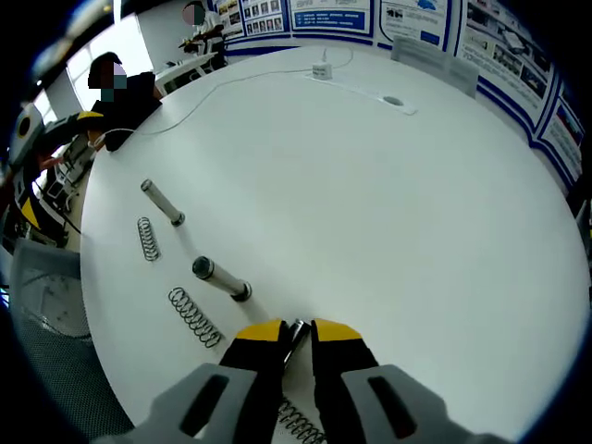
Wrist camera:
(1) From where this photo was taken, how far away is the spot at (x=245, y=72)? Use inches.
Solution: 16.8 in
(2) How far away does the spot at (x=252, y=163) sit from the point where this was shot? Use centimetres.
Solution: 20.1 cm
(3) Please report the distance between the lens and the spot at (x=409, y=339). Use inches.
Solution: 4.2 in
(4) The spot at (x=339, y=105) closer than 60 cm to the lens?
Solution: yes
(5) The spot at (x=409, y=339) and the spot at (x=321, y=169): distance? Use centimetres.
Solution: 17.0 cm
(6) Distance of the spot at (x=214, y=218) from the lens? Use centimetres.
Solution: 16.8 cm
